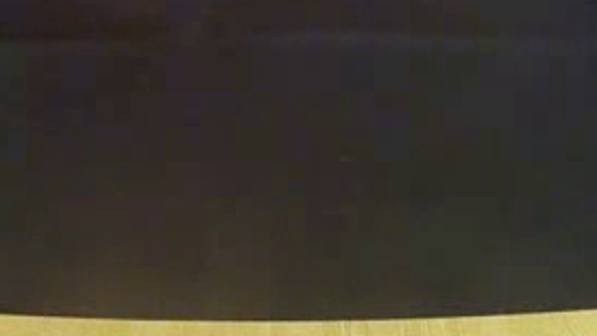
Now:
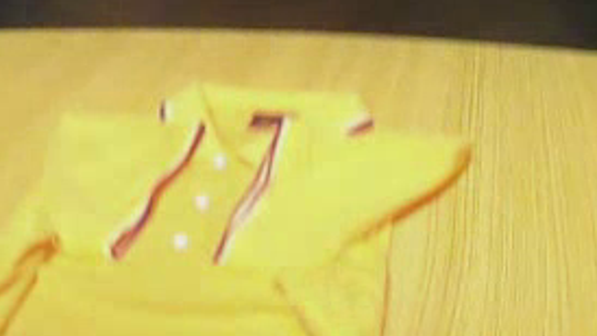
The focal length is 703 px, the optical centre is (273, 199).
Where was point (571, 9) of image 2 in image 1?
[438, 277]
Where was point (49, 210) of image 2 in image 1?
out of view
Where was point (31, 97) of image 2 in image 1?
out of view
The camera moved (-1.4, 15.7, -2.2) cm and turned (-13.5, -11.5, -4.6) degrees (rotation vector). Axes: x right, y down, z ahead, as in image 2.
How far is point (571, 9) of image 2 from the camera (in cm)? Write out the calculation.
Match in image 1: (438, 277)
Lens distortion: too large to triangulate
Depth by eye ~ 59.9 cm
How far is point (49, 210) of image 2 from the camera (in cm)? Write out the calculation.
Match in image 1: out of view, so can't triangulate
Depth by eye ~ 45.1 cm
